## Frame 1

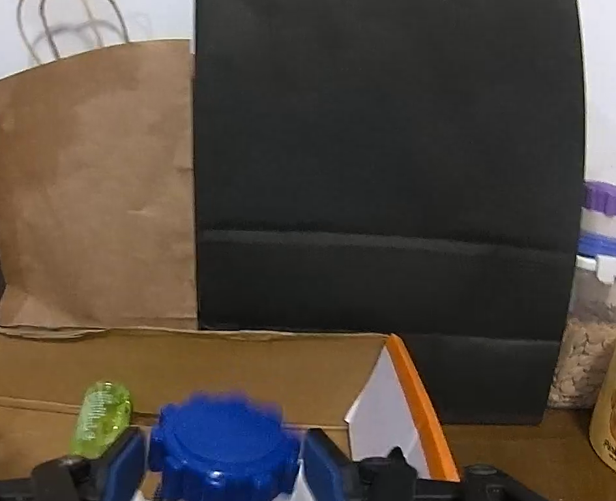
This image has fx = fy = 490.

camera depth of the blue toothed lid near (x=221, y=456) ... 12.7 centimetres
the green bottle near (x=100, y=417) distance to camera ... 25.2 centimetres
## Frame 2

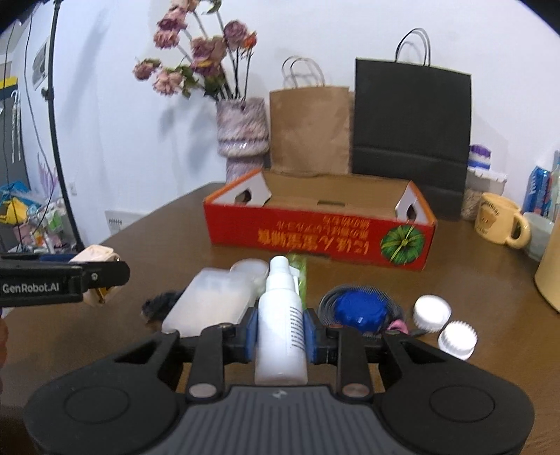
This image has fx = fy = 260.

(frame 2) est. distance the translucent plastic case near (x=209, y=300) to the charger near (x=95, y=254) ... 11.3 centimetres
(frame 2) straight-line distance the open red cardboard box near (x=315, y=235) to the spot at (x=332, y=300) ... 10.9 centimetres
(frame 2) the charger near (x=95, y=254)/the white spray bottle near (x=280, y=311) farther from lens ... the charger
